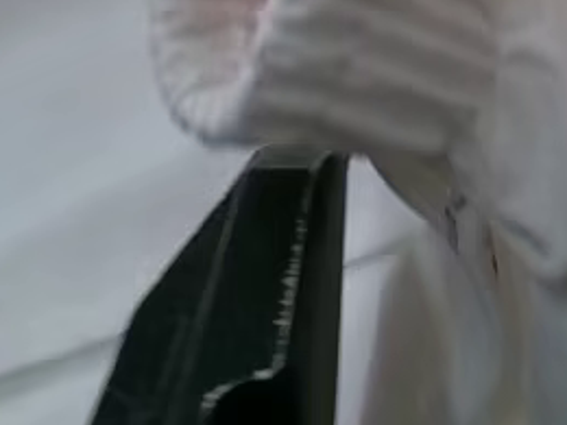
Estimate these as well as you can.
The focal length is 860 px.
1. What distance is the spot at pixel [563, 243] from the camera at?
0.071 m.
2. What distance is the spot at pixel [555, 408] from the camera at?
0.081 m.
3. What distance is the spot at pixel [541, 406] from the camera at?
0.082 m.
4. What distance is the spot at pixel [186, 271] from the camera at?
0.070 m.
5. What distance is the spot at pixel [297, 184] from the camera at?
0.070 m.
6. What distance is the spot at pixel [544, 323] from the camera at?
0.075 m.
